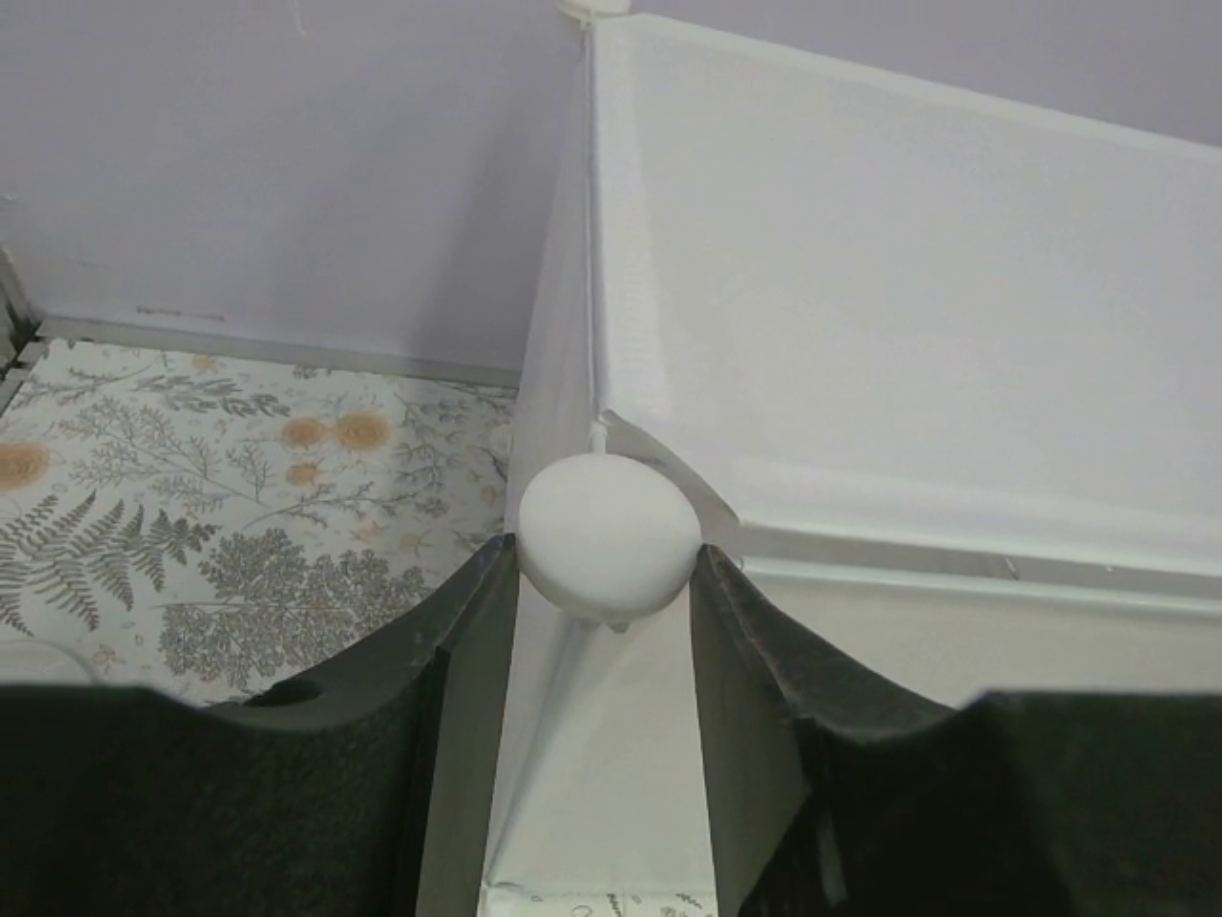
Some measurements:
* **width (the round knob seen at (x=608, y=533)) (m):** 0.03
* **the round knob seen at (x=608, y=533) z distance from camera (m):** 0.13
